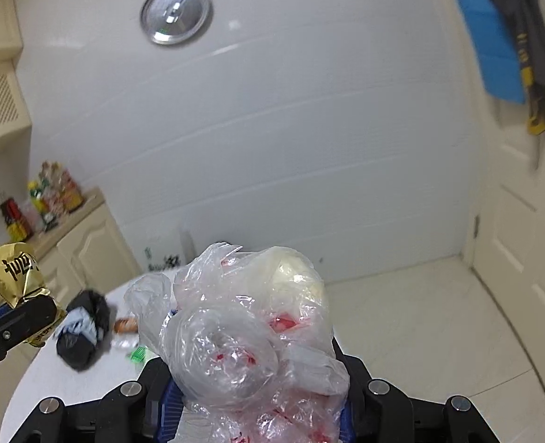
what depth is the spot at column 93, row 202 at
Report lengths in millimetres. Tell me briefly. Answer: The spot at column 93, row 202 sits about 1133 mm away.
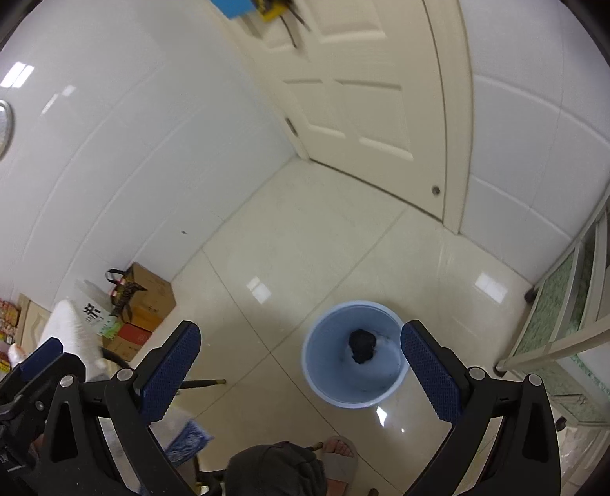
what depth is the spot at column 412, row 438 at
Report lengths in millimetres. Tell me briefly. Answer: The spot at column 412, row 438 sits about 494 mm away.
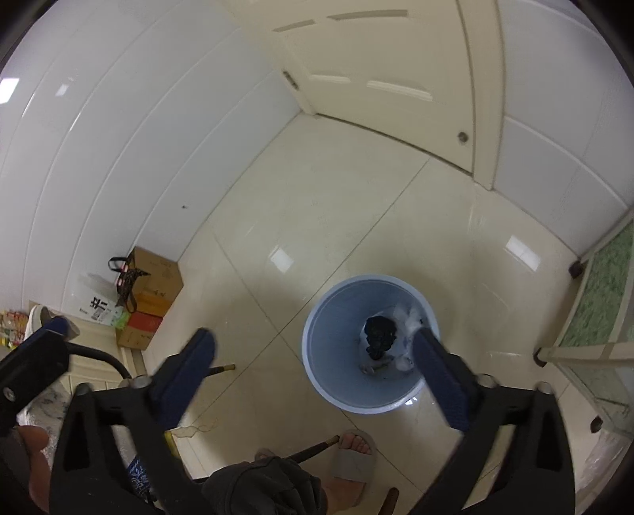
what depth is the spot at column 258, row 436 at
Report lengths in millimetres. Tell me briefly. Answer: The spot at column 258, row 436 sits about 675 mm away.
